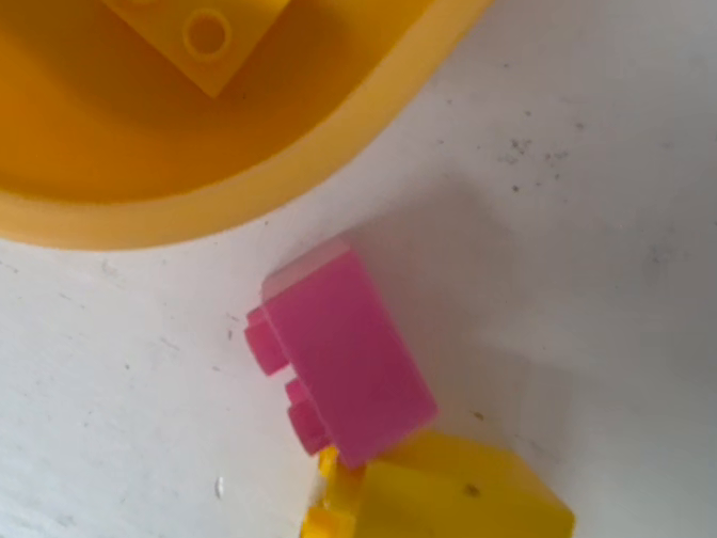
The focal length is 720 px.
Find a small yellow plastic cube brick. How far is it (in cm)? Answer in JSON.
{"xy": [416, 525], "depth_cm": 12.7}
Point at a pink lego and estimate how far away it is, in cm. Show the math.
Location: (323, 330)
Edges: (287, 384), (394, 326)
Size in the image = √((394 - 287)² + (384 - 326)²) = 122 px
Actual size ≈ 2.1 cm
Distance from the camera = focal length · actual size / size in the image = 720 · 2.1 / 122 = 12.4 cm
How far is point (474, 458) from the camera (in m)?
0.14
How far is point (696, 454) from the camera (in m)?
0.16
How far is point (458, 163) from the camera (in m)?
0.16
